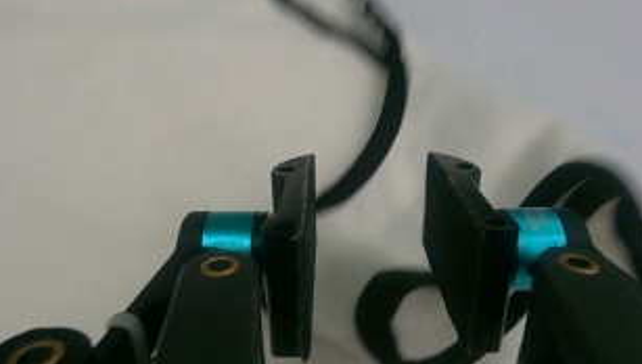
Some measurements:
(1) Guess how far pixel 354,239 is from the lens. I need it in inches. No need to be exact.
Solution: 7 inches
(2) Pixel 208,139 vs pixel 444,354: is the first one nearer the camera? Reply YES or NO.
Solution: NO
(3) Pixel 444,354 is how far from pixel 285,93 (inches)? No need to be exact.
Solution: 6 inches
